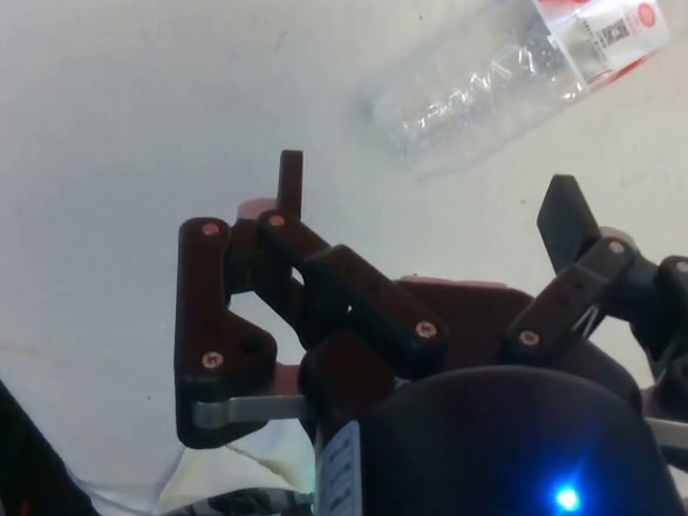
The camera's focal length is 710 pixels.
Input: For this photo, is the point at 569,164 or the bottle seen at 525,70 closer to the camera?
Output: The bottle seen at 525,70.
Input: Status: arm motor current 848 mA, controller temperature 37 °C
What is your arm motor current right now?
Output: 848 mA
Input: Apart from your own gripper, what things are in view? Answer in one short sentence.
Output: I can see a clear plastic bottle with a red and white label lying on a pale surface, and some dark and patterned material near the bottom edge.
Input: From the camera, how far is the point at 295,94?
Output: 443 mm.
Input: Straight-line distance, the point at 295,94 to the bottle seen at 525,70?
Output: 141 mm.
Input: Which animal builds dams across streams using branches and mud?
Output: The beaver
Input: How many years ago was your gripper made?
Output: I can't tell my gripper's age from a photo.
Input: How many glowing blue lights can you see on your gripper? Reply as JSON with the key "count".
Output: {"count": 1}
